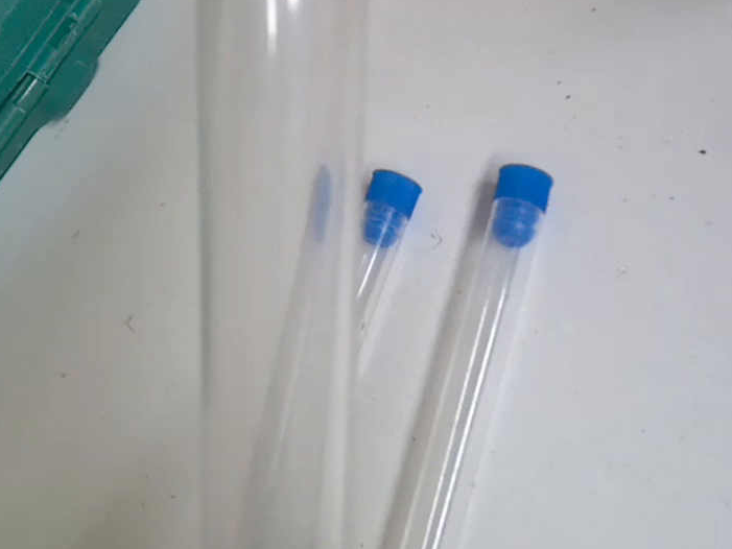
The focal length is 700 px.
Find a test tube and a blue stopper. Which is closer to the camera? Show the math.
Test tube: at (437, 474), depth ≈ 19.4 cm
Blue stopper: at (395, 191), depth ≈ 21.8 cm
Compare the depths: 19.4 < 21.8
Answer: test tube
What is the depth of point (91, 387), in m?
0.23
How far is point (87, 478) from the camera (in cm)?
22.3
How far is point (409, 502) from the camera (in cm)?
19.4
